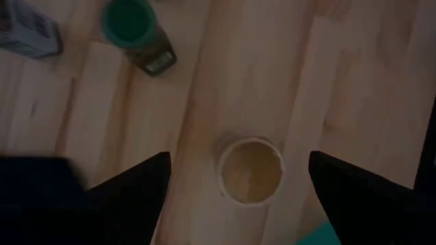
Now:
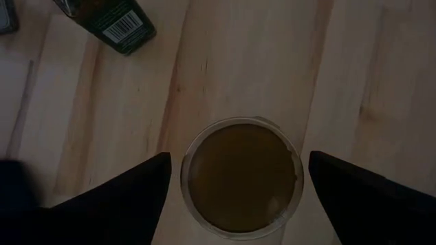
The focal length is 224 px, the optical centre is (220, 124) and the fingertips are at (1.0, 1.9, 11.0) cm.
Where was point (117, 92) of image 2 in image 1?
[145, 105]
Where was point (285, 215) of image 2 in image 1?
[271, 198]
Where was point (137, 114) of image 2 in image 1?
[161, 122]
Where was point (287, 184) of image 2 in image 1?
[275, 176]
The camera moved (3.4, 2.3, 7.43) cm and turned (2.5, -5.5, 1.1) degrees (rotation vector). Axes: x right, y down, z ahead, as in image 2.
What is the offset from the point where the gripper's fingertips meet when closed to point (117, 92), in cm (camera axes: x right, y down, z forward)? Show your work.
Match in image 1: (145, 105)
Lens distortion: small
Without the rotation = (145, 105) rotated by (-2.5, 5.5, -1.1) degrees = (168, 116)
Shift in x = 168 - 117 = 51 px
Pixels from centre = 168 - 220 = -52 px
Depth = (focal length * move right - pixels from centre * move ahead) / shift = (224 * 3.4 - (-52) * 7.43) / 51 = (761.6 - (-386.36)) / 51 = 1147.96 / 51 = 22.5 cm
Right of the camera: about -10.5 cm
Down from the camera: about -3.2 cm
Offset = (right, down, depth) - fingertips = (-10.5, -3.2, 22.5) - (1.0, 1.9, 11.0) = (-11.5, -5.1, 11.5) cm
Between the fingers? no
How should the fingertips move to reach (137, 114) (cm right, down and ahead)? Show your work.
Match in image 1: (161, 122)
Lens distortion: small
Without the rotation = (161, 122) rotated by (-2.5, 5.5, -1.1) degrees = (184, 133)
Shift in x = 184 - 137 = 47 px
Pixels from centre = 184 - 220 = -36 px
Depth = (focal length * move right - pixels from centre * move ahead) / shift = (224 * 3.4 - (-36) * 7.43) / 47 = (761.6 - (-267.48)) / 47 = 1029.08 / 47 = 21.9 cm
Right of the camera = (x - centre x) * depth / focal length = (137 - 220) * 21.9 / 224 = -8.1 cm
Down from the camera = (y - centre y) * depth / focal length = (114 - 124) * 21.9 / 224 = -1.0 cm
Offset = (right, down, depth) - fingertips = (-8.1, -1.0, 21.9) - (1.0, 1.9, 11.0) = (-9.1, -2.9, 10.9) cm
Between the fingers? no
